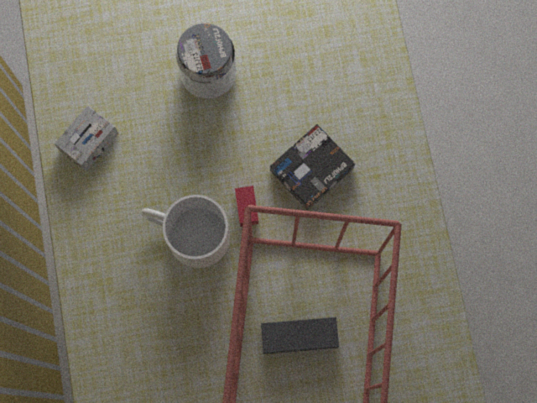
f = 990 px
Depth estimate for point (190,91), please. Answer in feet. Reply in plain English.
Answer: 4.5 feet or so.
Let me know the depth of the jar at (206,60). Answer in feet. Reply in plain English.
Answer: It's about 4.3 feet away.
If you measured straight from point (219,93) to the jar at (206,60) with a ruler, what would you get (feet)? Reply in plain English.
Answer: approx 0.3 feet
What's the distance from my viewpoint to the box at (312,166) (feet)? Reply in plain English.
Answer: Maybe 4.4 feet.
distance from camera to the mug at (194,230) (feet)? Reply in plain English.
Answer: Roughly 4.4 feet from the viewpoint.
I'd like the distance from the camera to the block at (299,335). Answer in feet. Reply in plain English.
Answer: I'd say 4.2 feet.
